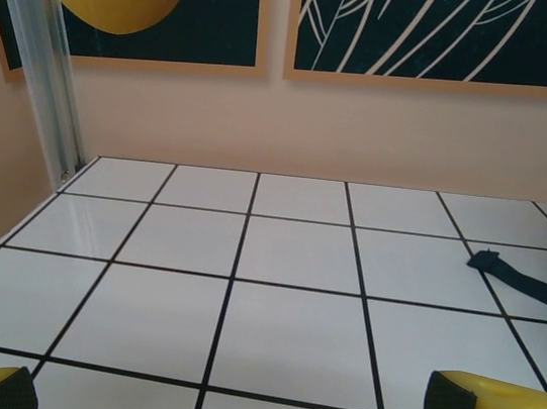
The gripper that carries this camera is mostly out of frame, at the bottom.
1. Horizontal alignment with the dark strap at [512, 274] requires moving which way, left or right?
right
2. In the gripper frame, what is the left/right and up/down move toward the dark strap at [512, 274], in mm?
230 mm to the right, then 91 mm down
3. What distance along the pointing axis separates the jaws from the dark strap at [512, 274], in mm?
about 208 mm
